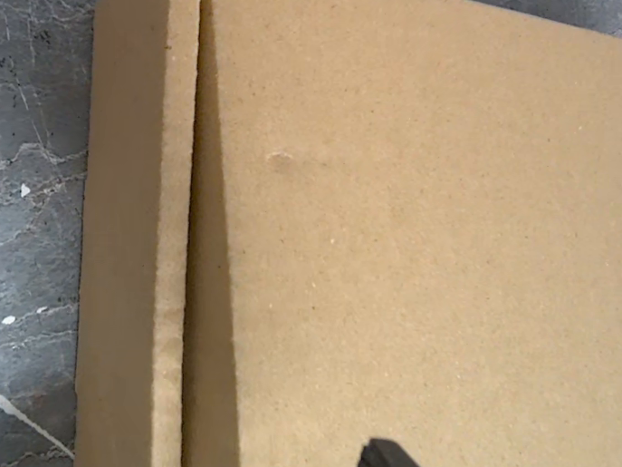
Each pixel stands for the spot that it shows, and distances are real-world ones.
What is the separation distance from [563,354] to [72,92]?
0.16 m

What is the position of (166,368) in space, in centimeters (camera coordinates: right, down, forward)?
(-3.3, 2.9, 14.0)

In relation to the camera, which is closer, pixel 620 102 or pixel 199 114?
pixel 199 114

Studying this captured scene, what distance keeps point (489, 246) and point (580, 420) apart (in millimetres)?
59

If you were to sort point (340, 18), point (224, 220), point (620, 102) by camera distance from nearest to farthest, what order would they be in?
point (224, 220)
point (340, 18)
point (620, 102)

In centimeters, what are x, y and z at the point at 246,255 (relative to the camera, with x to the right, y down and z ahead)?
(-1.5, 0.4, 13.7)

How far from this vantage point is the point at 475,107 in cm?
19.8

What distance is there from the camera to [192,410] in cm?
14.2

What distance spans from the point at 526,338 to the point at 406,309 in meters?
0.05

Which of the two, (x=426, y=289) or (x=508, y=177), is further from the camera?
(x=508, y=177)

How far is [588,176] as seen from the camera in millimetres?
236

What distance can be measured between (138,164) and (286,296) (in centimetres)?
4.5

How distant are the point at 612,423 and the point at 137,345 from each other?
0.16 m

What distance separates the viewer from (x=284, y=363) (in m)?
0.14

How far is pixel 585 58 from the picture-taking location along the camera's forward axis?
244mm

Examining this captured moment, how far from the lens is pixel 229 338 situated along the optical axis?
0.14m

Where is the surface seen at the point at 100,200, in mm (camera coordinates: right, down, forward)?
(-58, -8, 162)

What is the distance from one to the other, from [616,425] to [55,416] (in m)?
0.17

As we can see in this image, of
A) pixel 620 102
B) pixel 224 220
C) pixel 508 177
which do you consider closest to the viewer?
pixel 224 220

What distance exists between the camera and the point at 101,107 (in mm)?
162

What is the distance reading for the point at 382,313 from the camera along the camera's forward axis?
0.541ft

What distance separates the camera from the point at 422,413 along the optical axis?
172mm

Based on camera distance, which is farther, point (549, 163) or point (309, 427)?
point (549, 163)
